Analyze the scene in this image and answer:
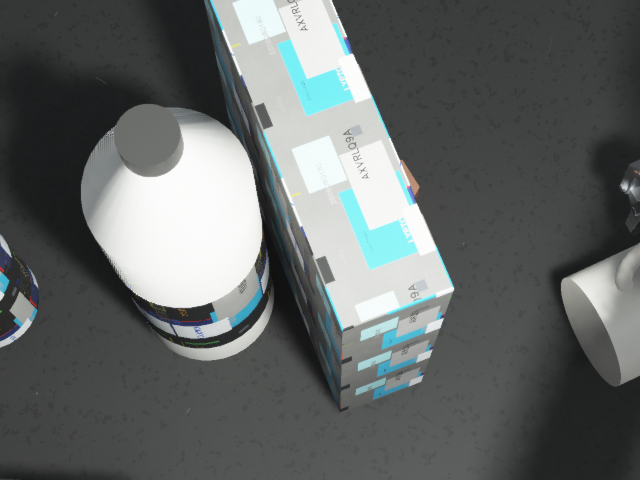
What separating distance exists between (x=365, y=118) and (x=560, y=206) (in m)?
0.30

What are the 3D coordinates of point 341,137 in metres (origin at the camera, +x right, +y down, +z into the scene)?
(0.010, -0.050, 0.667)

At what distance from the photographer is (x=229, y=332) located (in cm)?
83.9

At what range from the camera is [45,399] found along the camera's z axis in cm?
89.7

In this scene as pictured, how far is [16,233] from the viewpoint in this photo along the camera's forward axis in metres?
0.93

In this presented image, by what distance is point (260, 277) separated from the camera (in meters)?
0.80

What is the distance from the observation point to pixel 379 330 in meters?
0.68

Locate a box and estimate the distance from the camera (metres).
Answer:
(332,194), 0.660 metres

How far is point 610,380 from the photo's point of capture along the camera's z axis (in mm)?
840

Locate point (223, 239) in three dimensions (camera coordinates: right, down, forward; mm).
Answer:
(-48, 0, 677)

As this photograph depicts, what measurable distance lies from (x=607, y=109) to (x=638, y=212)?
18.8cm

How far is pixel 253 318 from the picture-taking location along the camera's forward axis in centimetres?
85.3

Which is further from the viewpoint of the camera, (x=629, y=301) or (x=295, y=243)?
(x=629, y=301)

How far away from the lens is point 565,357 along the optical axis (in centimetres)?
90.1

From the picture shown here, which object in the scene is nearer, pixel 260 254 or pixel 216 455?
pixel 260 254

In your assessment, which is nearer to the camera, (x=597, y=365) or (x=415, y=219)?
(x=415, y=219)

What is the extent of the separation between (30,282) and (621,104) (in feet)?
1.38

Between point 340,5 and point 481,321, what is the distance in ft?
0.81
